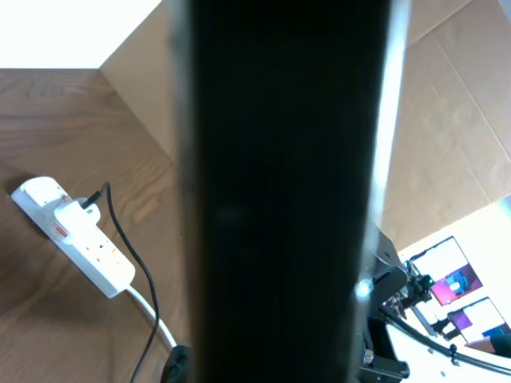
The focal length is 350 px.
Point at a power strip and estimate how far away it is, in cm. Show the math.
Location: (67, 222)
Edges: (30, 178), (131, 281)
Size in the image = sqrt((131 - 30)^2 + (281 - 178)^2) = 144 px
True size: about 20.6 cm
Distance from the camera = focal length * true size / size in the image = 350 * 20.6 / 144 = 50.1 cm
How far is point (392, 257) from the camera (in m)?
0.219
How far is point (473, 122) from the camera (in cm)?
73.1
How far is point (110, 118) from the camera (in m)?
0.773
